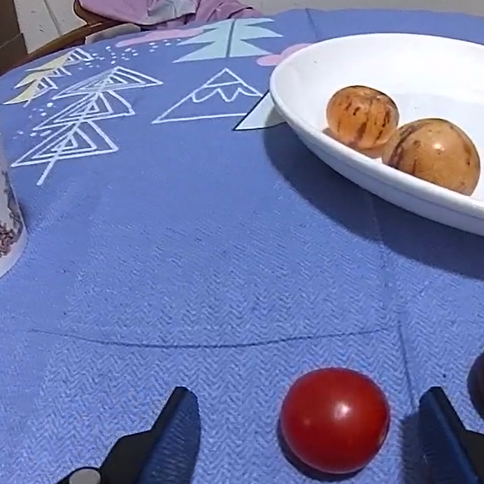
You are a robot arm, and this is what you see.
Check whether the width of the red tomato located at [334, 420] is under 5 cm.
Yep.
